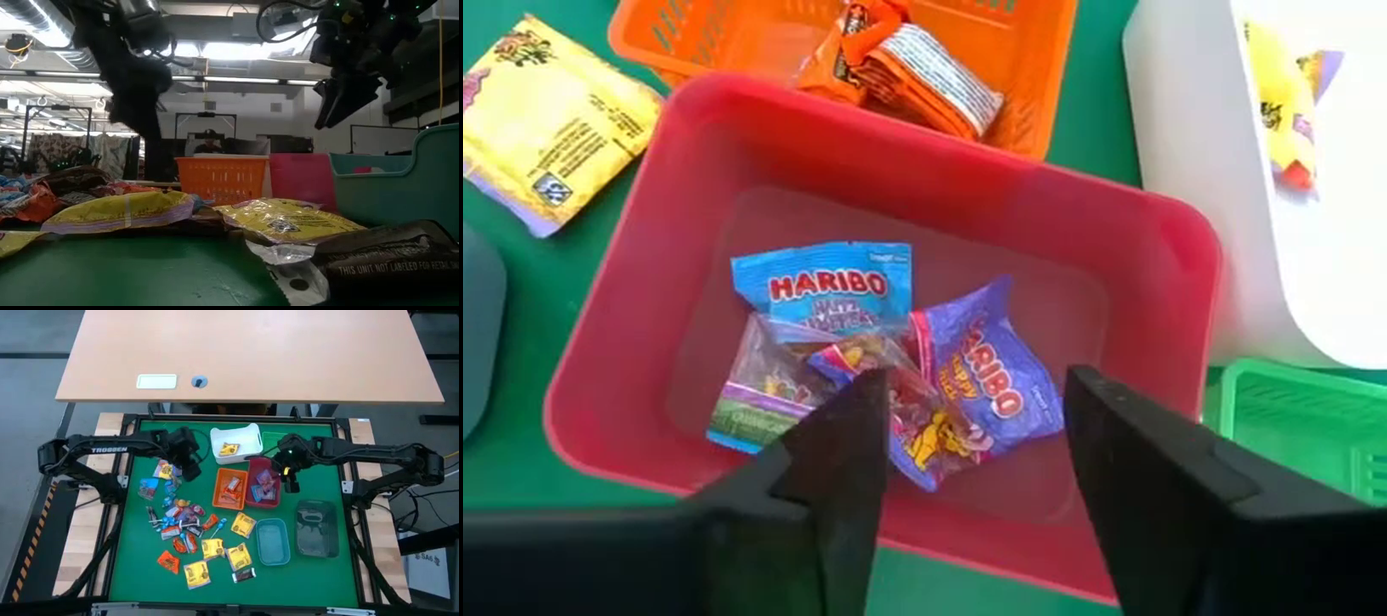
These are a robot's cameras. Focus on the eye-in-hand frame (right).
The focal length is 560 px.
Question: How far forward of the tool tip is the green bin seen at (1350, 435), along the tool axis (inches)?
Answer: approx. 3.9in

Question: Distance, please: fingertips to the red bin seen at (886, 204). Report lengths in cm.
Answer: approx. 13.5cm

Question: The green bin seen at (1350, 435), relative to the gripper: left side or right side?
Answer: right

